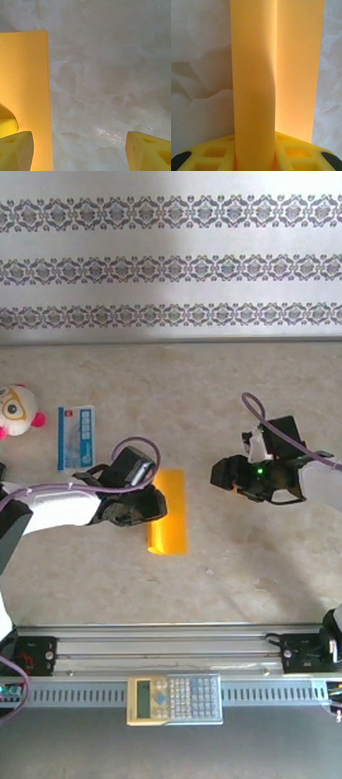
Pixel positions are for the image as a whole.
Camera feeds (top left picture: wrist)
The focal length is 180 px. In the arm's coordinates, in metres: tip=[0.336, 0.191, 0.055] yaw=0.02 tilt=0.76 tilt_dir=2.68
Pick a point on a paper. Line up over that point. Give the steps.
Paper: pixel (13, 76)
Spot straight below the gripper: (120, 116)
Gap right in the image ~ -0.119 m
Gap up in the image ~ 0.020 m
Image right, in the arm's axes = (cos(yaw), sin(yaw)) = (cos(0.02), sin(0.02)) = (1.000, 0.020)
Image up, in the arm's axes = (-sin(yaw), cos(yaw)) = (-0.020, 1.000)
Move = gap right * image right + gap up * image up = -0.119 * (1.000, 0.020) + 0.020 * (-0.020, 1.000) = (-0.119, 0.018) m
Target = tip + move = (0.336, 0.191) + (-0.119, 0.018) = (0.217, 0.209) m
Length of the move = sqrt((-0.119)**2 + 0.018**2) = 0.120 m
Lined up before moving (within 0.02 m)? 0.120 >= 0.02, so no
